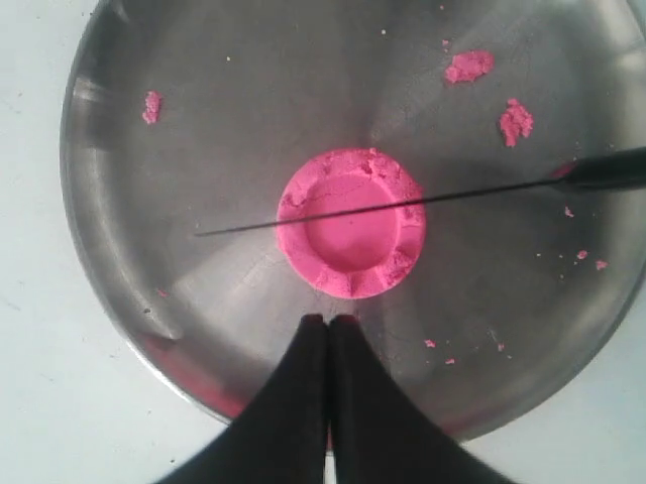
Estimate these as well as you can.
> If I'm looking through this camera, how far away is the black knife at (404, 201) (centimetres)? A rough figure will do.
20
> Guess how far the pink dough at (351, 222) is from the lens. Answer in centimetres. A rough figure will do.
20
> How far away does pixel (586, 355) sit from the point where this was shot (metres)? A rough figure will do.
0.22
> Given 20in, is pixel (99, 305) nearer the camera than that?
Yes
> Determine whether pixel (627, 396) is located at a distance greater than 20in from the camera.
No
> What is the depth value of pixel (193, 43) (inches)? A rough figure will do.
9
